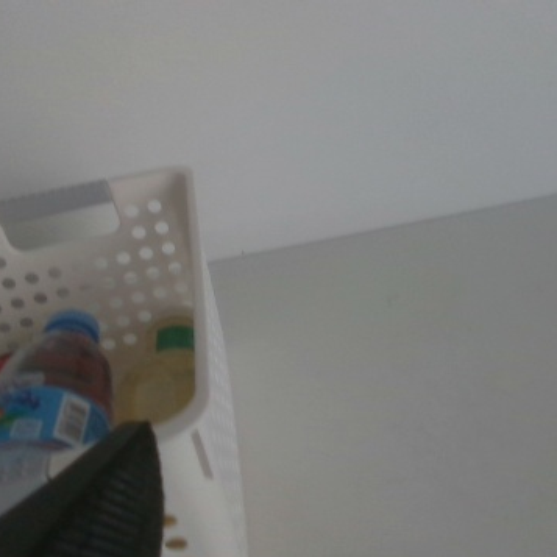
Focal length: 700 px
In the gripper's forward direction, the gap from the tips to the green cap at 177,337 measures 0.311 m.
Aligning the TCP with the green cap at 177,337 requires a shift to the left.
